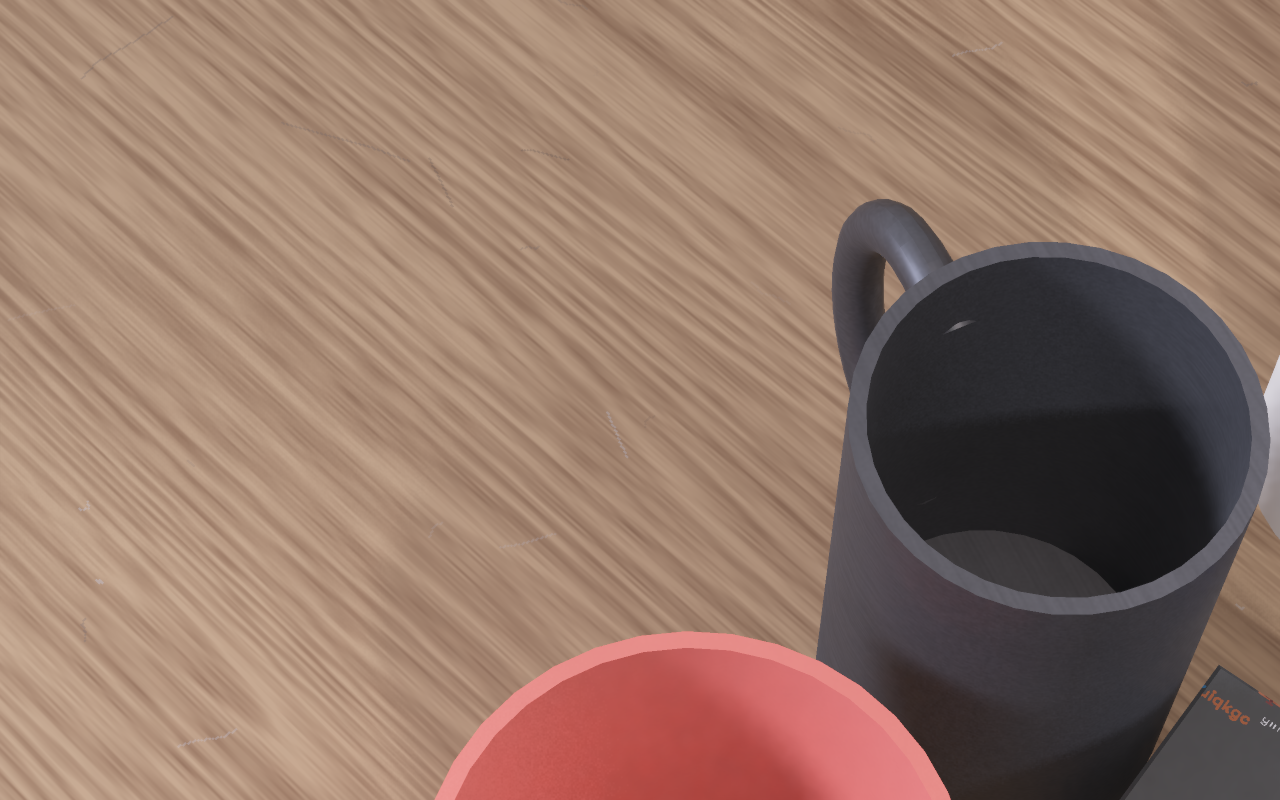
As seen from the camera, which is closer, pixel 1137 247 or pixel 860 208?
pixel 860 208

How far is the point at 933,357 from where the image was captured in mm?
504

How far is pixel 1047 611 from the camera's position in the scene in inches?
17.83

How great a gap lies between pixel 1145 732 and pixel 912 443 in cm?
6.8

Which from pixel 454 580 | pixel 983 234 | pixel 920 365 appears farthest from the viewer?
pixel 983 234

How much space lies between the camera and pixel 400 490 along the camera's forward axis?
588 millimetres

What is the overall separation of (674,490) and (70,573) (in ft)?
0.41

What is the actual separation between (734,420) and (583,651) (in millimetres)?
60

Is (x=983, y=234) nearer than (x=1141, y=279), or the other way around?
(x=1141, y=279)

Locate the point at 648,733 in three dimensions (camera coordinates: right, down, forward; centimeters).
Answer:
(0.1, 5.8, 50.0)

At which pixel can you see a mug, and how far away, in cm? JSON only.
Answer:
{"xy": [1032, 486], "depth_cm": 55.9}

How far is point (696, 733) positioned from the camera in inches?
19.72

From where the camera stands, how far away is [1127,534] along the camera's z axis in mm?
551

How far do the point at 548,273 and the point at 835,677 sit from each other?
0.533ft

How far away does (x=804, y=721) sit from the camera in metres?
0.49

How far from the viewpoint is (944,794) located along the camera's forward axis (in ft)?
1.53

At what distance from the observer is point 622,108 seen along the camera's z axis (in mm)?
632

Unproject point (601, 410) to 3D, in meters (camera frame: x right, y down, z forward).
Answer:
(-0.008, 0.002, 0.596)
